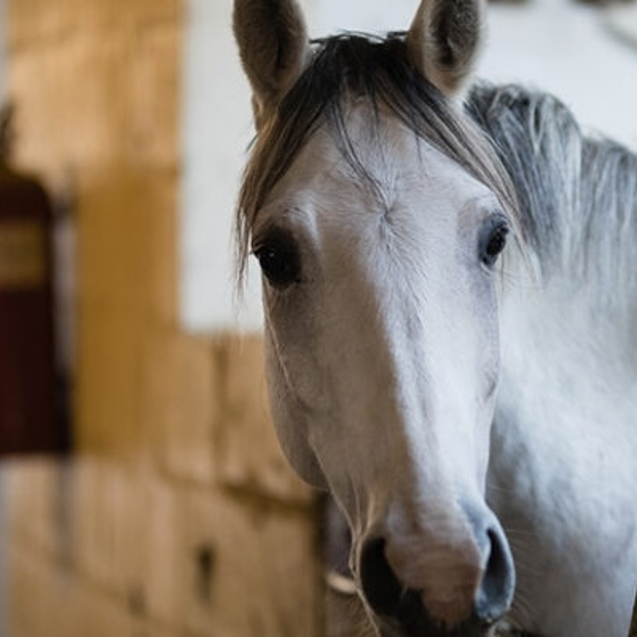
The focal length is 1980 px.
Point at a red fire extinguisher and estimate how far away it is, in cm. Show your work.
Position in the image: (8, 308)
Edge pixels: (2, 110), (15, 451)
Size in pixels = √((15 - 2)² + (451 - 110)²) = 341 px
Real size ≈ 53.0 cm
Distance from the camera = focal length · real size / size in pixels = 1980 · 53.0 / 341 = 307.7 cm
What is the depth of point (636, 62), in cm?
313.6
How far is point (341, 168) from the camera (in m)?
1.63
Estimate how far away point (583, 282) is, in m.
1.79
